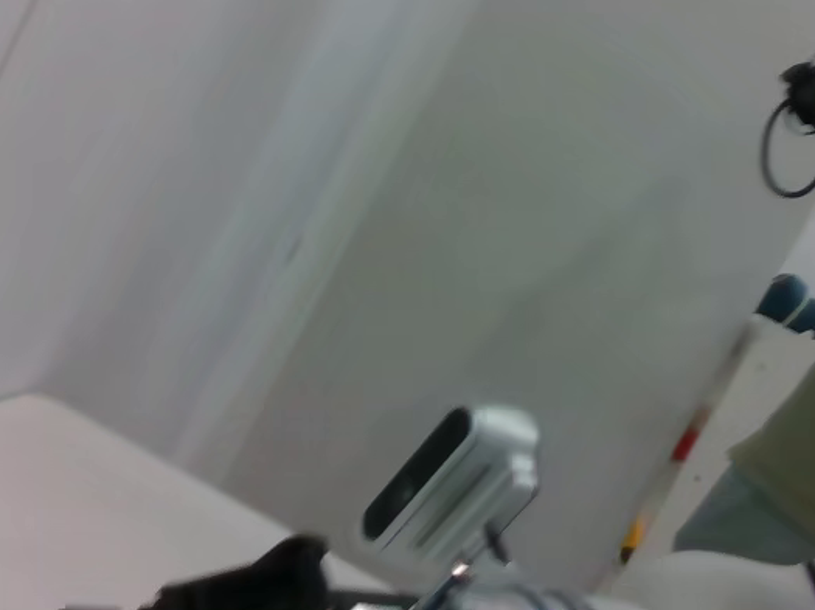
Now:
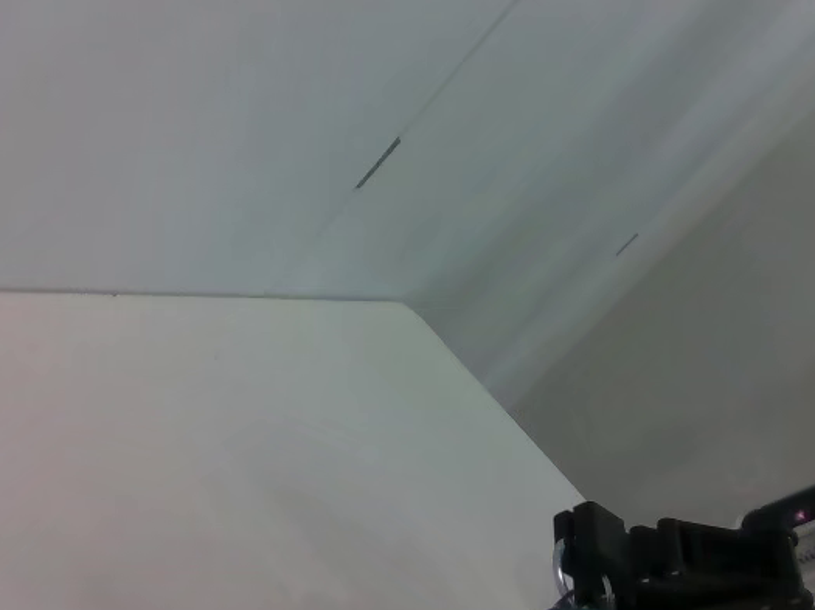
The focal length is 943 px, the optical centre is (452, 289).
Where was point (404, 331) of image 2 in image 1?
[36, 424]
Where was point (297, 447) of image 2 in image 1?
out of view
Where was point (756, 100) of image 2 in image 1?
[367, 79]
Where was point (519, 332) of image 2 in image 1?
[207, 372]
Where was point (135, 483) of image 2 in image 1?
out of view
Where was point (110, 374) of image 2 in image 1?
out of view
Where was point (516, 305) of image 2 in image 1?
[188, 347]
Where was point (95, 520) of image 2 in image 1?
out of view
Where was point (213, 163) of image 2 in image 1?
out of view
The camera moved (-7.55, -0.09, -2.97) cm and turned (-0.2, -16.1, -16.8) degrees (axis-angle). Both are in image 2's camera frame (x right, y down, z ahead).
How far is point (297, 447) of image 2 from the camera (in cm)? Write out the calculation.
In image 1: out of view, so can't triangulate
Depth ≈ 53.1 cm
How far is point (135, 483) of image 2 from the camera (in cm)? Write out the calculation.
In image 1: out of view, so can't triangulate
Depth ≈ 41.5 cm
